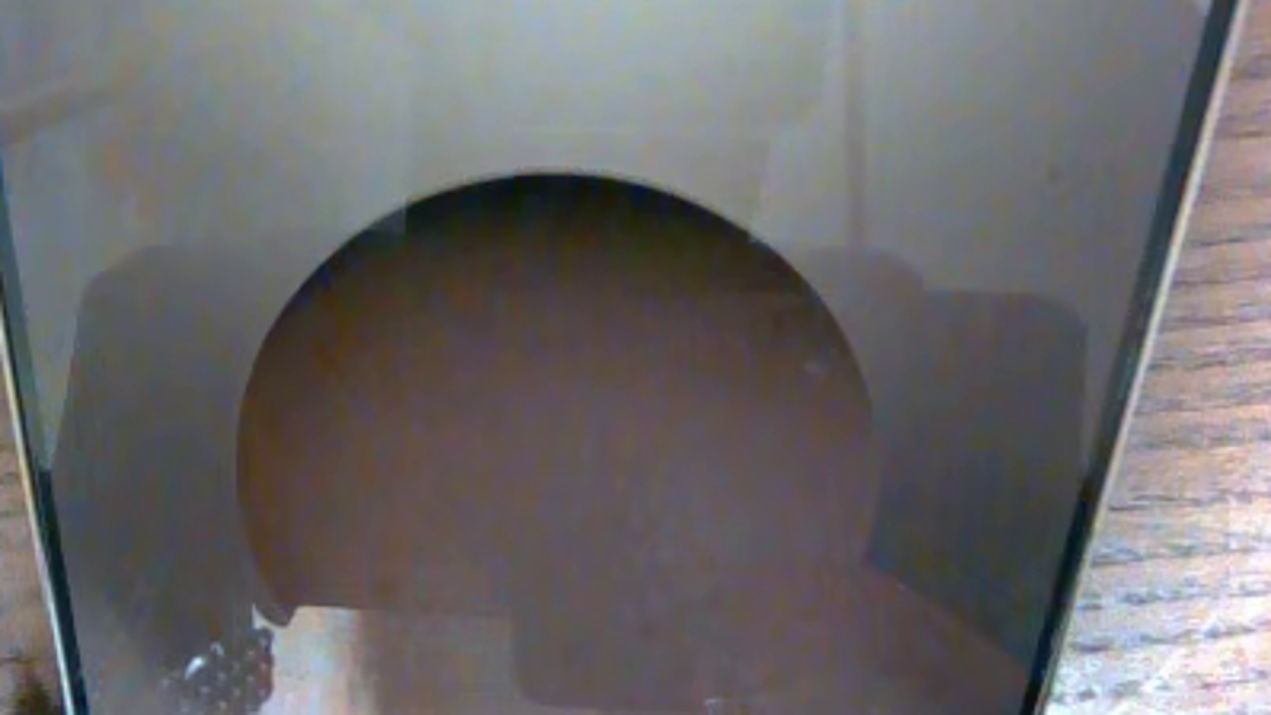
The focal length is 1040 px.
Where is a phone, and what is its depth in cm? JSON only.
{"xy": [589, 183], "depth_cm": 6.7}
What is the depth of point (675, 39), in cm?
6.3
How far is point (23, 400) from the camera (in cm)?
7.3
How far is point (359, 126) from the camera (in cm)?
6.5
